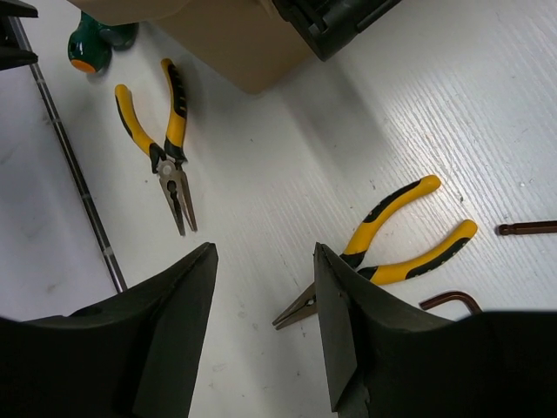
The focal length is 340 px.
If you covered the left half of this photo with your hand, would most of the pliers seen at column 379, row 274 still be visible?
yes
If the photo were rotated 90 degrees clockwise, which would be further right: the black latch seen at column 327, row 23 or the pliers seen at column 379, row 274?
the black latch
Which of the gripper's sides, left or right, faces away from the pliers seen at column 379, row 274 from the wrist camera's view?
left
